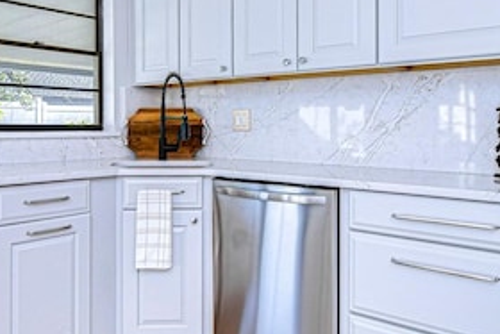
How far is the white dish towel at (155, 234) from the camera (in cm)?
257.6
